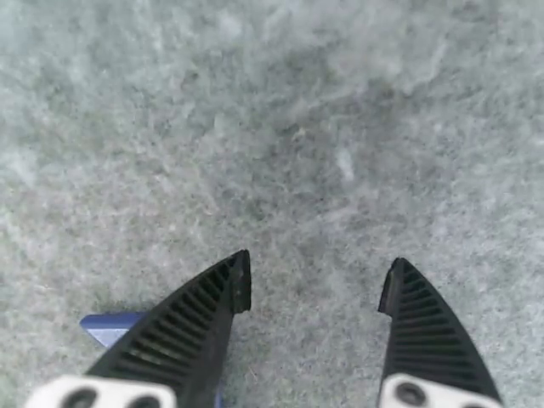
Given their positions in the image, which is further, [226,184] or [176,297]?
[226,184]

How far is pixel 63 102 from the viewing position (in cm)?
12.3

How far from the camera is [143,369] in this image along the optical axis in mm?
80

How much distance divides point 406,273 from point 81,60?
0.119 meters

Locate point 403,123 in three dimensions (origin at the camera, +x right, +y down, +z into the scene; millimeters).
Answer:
(40, -27, 127)

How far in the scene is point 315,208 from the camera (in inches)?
5.23

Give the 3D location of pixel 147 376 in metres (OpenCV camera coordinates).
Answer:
(-0.027, 0.035, 0.078)

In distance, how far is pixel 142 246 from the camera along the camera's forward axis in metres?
0.134

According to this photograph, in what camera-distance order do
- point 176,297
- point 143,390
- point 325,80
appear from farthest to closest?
1. point 325,80
2. point 176,297
3. point 143,390

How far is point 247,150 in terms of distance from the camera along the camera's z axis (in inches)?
5.02

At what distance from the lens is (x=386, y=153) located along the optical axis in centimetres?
12.9

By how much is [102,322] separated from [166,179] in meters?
0.055

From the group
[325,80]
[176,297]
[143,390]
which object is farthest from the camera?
[325,80]

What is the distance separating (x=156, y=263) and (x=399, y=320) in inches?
3.30

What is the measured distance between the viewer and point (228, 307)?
0.357 feet

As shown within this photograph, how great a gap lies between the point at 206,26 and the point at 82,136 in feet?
0.175

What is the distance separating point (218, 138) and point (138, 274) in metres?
0.057

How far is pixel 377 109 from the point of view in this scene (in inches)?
4.94

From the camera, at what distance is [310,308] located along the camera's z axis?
141 mm

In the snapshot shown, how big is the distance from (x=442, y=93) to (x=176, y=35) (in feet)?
0.283

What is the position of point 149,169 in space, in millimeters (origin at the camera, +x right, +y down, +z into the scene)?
(-44, -12, 128)

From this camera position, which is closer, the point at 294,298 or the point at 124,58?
the point at 124,58
